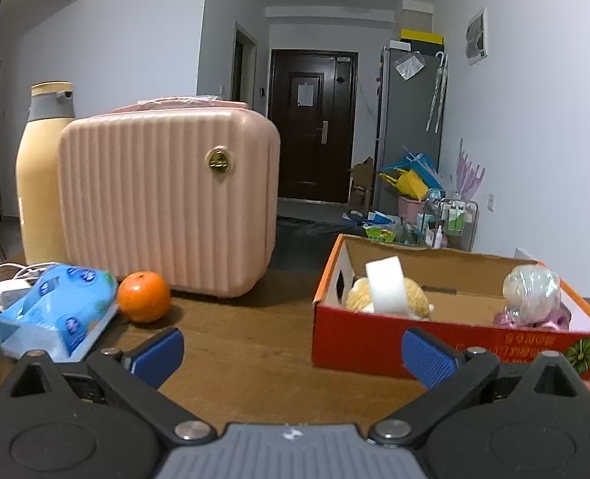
<question>Can the camera see the orange box right now? True or false?</question>
<answer>true</answer>
<question>Any pink case in view? True or false?</question>
<answer>true</answer>
<question>Where in the image can you see the white roll? Write "not visible" for anything that's not in the picture.</question>
<answer>(388, 291)</answer>
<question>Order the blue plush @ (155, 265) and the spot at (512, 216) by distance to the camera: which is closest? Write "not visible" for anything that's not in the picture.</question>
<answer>not visible</answer>
